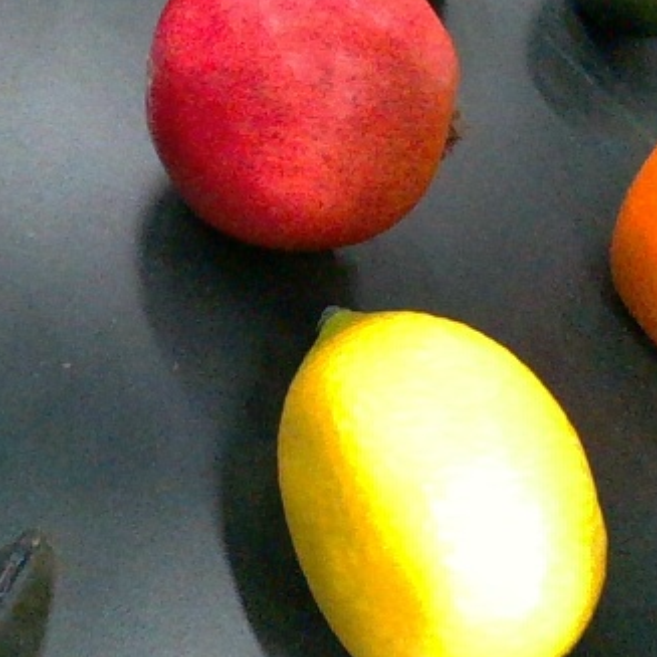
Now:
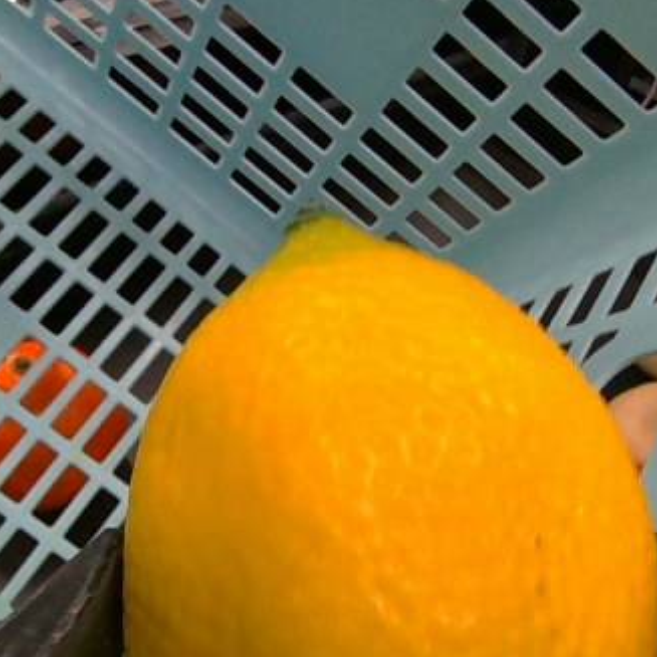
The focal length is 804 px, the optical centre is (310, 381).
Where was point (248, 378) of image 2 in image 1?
moved
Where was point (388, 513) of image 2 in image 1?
moved
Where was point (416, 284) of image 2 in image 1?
moved
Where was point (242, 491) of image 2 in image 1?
moved
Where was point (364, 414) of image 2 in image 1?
moved
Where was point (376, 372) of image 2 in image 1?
moved
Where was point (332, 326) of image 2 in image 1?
moved
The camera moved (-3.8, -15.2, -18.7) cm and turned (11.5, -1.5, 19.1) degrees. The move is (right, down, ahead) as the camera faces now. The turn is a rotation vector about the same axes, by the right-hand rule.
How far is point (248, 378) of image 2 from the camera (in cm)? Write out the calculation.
Same point in image 1: it moved, so can't triangulate
Depth by eye ~ 8.1 cm
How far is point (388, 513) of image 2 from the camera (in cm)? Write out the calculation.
Same point in image 1: it moved, so can't triangulate
Depth by eye ~ 7.3 cm
